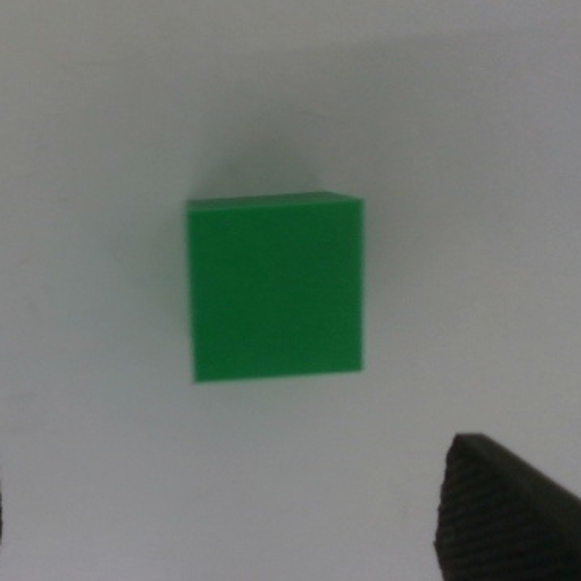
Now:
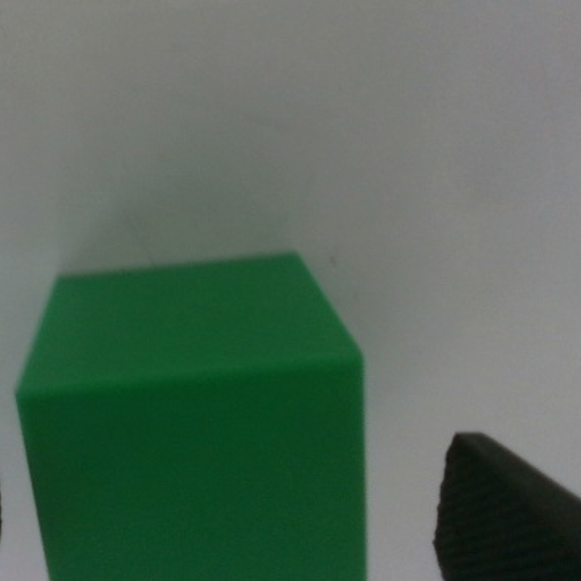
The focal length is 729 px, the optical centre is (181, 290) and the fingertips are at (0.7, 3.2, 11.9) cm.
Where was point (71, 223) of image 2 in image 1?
[196, 169]
